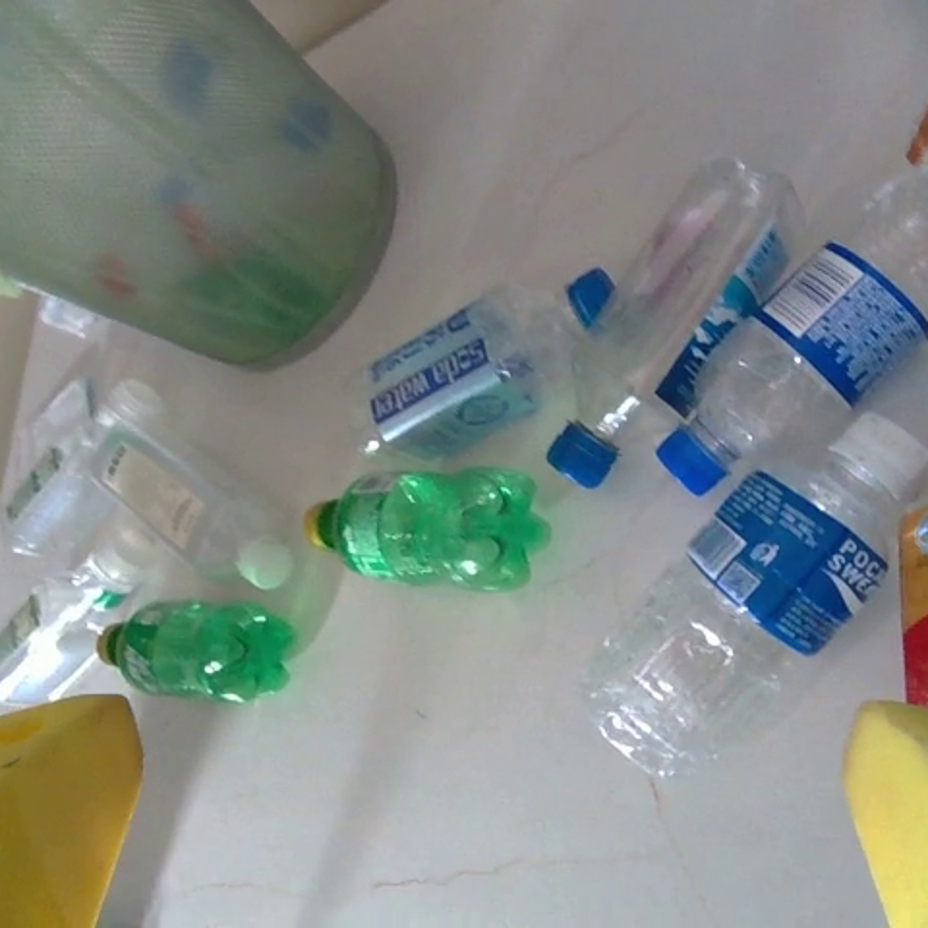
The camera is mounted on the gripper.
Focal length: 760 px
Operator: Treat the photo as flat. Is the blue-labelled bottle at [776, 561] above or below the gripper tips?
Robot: Above.
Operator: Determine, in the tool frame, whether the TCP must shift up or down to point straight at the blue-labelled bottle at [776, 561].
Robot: Down.
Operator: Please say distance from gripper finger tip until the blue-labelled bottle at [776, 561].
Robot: 20.8 cm.
